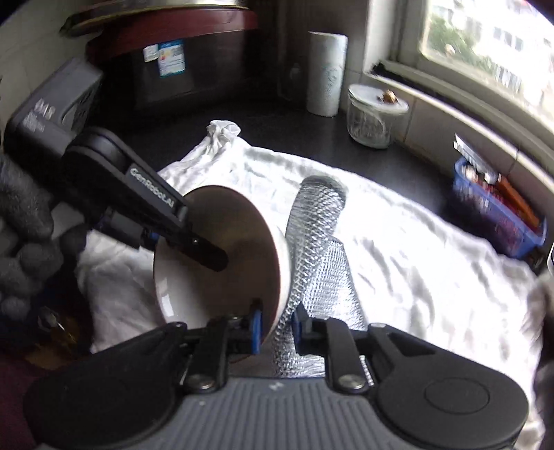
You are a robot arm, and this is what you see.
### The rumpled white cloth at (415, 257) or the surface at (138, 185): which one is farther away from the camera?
Probably the rumpled white cloth at (415, 257).

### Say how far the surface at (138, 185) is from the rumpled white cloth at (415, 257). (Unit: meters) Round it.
Approximately 0.25 meters.

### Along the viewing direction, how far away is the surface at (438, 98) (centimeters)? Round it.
I'd say 34 centimeters.

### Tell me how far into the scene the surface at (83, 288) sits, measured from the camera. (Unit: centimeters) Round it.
The surface at (83, 288) sits about 21 centimeters away.

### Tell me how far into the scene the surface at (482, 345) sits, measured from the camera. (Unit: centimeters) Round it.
Roughly 17 centimeters from the viewpoint.

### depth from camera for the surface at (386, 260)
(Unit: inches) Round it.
The camera is 9 inches from the surface at (386, 260).

